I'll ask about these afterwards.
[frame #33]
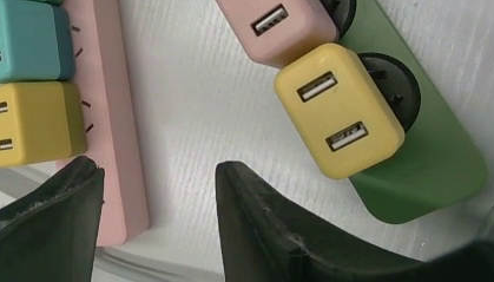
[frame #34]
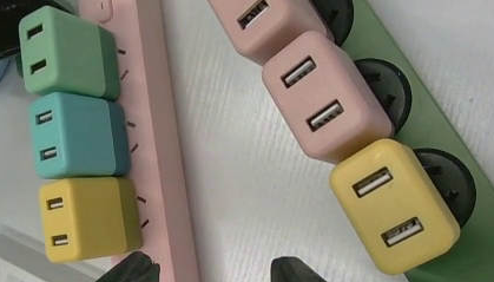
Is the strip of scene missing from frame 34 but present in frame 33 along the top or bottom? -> bottom
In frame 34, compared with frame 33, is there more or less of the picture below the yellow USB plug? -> less
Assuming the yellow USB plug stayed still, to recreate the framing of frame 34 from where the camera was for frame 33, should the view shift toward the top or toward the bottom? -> toward the top
